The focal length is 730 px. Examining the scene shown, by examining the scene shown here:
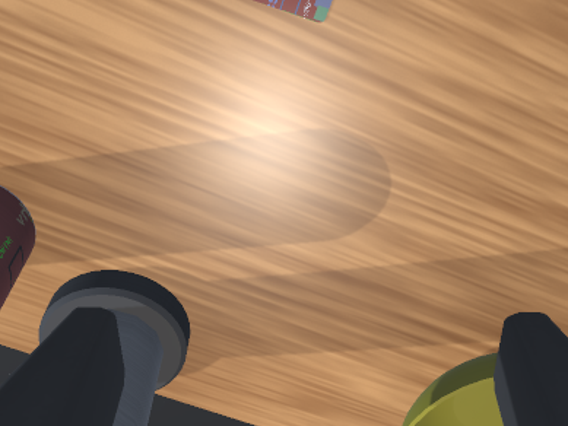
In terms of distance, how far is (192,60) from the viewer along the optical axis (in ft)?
1.21

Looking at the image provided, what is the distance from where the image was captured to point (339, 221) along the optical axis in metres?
0.42

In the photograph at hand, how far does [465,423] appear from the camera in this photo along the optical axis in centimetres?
50.1

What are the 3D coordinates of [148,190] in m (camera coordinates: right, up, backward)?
(-0.076, 0.013, -0.410)

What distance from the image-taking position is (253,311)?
0.46 m

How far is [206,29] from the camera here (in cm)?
35.9

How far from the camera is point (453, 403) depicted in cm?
49.1

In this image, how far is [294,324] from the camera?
46.1cm

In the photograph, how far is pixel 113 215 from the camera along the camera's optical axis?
419mm

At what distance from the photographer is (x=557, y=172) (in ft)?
1.31

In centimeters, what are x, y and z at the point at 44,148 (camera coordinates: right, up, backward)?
(-12.9, 3.5, -39.7)

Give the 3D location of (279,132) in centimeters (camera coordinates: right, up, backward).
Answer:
(-0.2, 4.3, -38.9)
